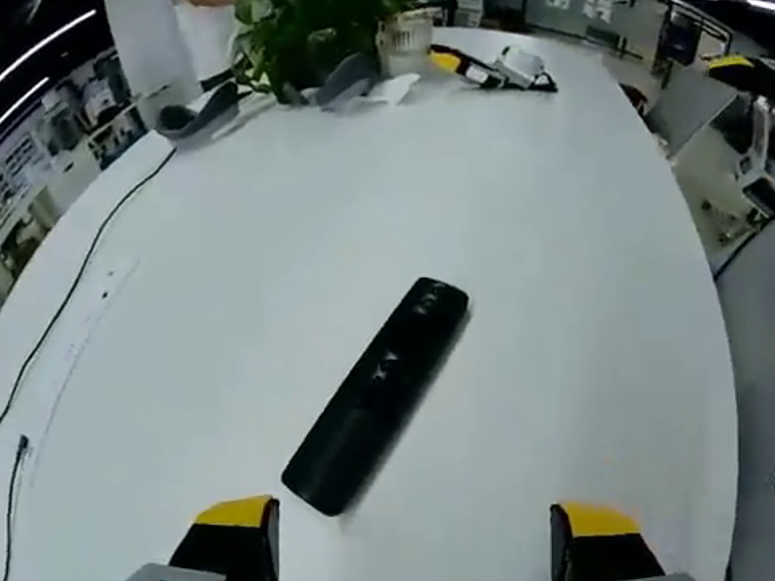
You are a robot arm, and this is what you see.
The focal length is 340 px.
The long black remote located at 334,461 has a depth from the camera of 0.155 m.
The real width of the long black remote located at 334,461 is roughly 0.037 m.
